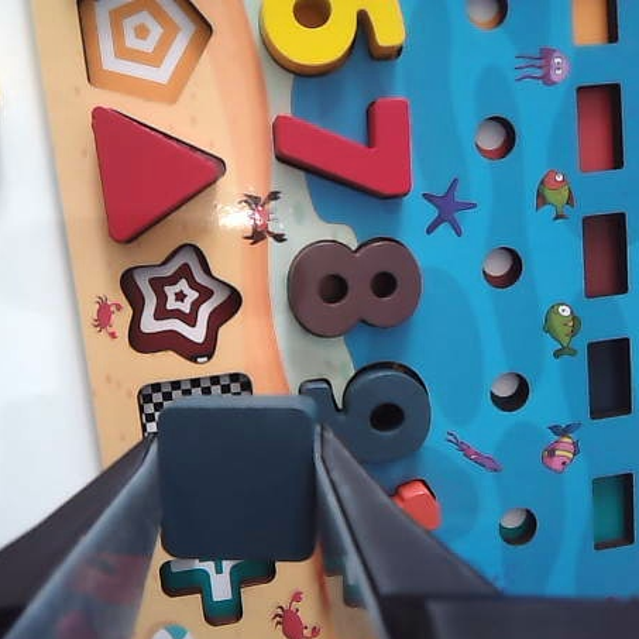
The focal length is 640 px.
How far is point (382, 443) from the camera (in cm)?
18.8
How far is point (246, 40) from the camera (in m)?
0.176
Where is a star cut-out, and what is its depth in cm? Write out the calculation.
Pixel: (179, 302)
Edges: (128, 332), (231, 286)
Apparent size = sqrt((231 - 128)**2 + (332 - 286)**2) = 113 px
Real size ~ 3.3 cm
Depth = focal length * real size / apparent size = 640 * 3.3 / 113 = 18.7 cm
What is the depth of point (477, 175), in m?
0.188
